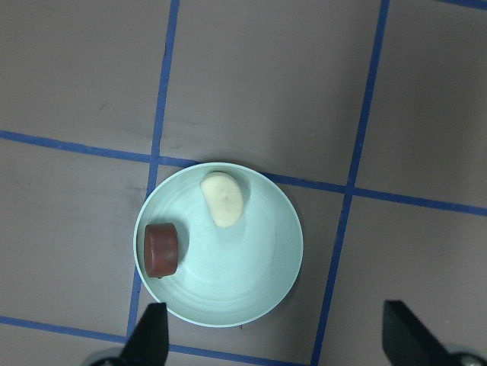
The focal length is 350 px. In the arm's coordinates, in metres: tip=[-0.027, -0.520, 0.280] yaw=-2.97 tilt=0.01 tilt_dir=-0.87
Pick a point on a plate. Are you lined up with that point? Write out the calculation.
Plate: at (237, 271)
Going straight down, the gripper lands at: (256, 209)
Error right in the image ≈ -0.025 m
Error up in the image ≈ -0.078 m
Image right, in the arm's axes = (cos(yaw), sin(yaw)) = (cos(-2.97), sin(-2.97)) = (-0.985, -0.171)
Image up, in the arm's axes = (-sin(yaw), cos(yaw)) = (0.171, -0.985)
Move = error right * image right + error up * image up = -0.025 * (-0.985, -0.171) + (-0.078) * (0.171, -0.985) = (0.011, 0.081) m
New position = tip + move = (-0.027, -0.520) + (0.011, 0.081) = (-0.016, -0.439) m
Distance to move = sqrt(0.011^2 + 0.081^2) = 0.082 m
Lined up (within 0.02 m)? 0.082 >= 0.02, so no
